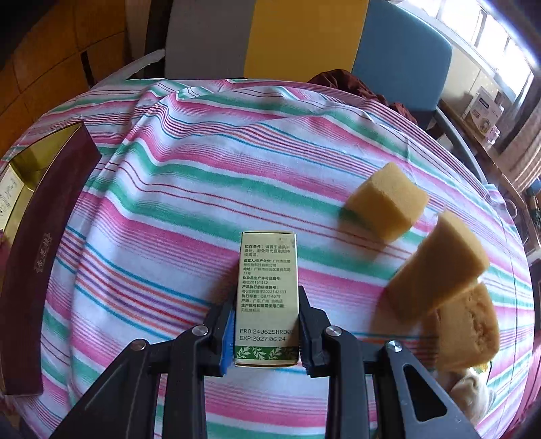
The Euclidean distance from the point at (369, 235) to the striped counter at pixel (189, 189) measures 154mm.
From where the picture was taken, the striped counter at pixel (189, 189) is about 158mm away.
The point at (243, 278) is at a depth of 103mm.
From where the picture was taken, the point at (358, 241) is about 157mm away.
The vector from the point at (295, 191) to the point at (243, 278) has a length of 95mm.
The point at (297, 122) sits 200mm from the camera.
